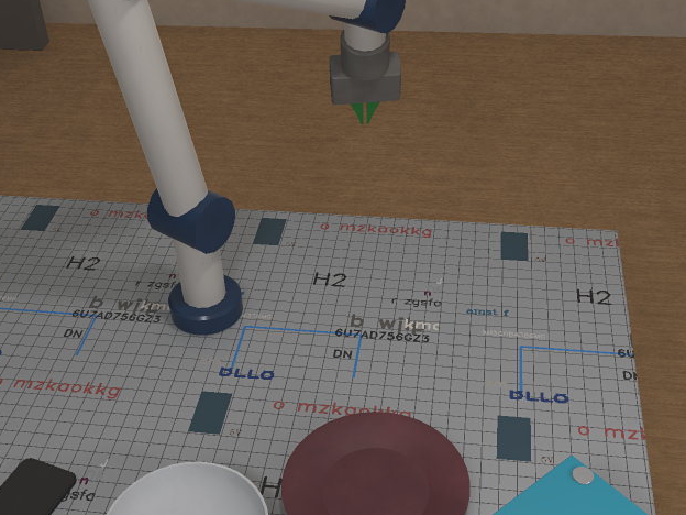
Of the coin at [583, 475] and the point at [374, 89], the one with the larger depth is the point at [374, 89].
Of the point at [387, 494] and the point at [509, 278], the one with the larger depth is the point at [509, 278].
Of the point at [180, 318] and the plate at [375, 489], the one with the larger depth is the point at [180, 318].
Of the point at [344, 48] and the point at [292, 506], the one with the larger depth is the point at [344, 48].
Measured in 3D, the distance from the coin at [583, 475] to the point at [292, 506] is thirty-five centimetres.
